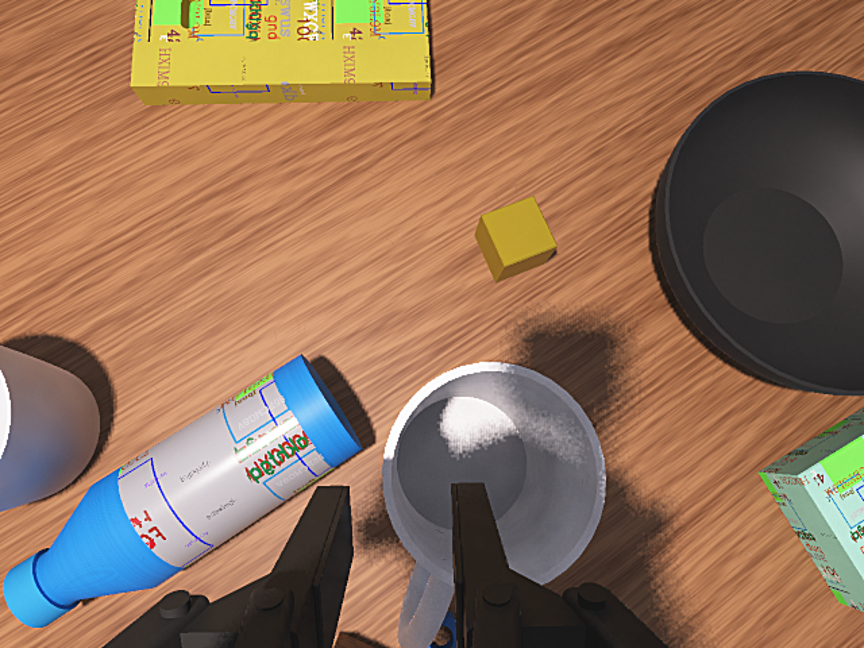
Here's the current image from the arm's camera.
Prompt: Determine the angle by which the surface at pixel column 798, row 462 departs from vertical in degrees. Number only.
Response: 0

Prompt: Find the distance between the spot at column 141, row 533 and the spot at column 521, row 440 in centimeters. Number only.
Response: 18.2

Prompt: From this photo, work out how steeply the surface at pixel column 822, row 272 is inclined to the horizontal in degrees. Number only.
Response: 0

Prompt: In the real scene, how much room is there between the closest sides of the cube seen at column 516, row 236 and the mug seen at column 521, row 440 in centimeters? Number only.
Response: 6.4

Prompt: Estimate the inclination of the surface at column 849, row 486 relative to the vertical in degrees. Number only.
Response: 90

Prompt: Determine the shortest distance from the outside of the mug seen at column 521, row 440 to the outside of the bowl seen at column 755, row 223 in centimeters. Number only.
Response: 9.6

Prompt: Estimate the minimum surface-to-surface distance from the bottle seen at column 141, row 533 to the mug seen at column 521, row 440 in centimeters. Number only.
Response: 1.4

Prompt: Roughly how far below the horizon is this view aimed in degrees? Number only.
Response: 78

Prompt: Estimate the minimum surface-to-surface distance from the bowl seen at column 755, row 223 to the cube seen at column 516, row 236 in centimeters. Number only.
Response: 5.1

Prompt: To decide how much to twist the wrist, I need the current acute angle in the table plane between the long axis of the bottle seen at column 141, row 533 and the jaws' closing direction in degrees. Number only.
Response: 32

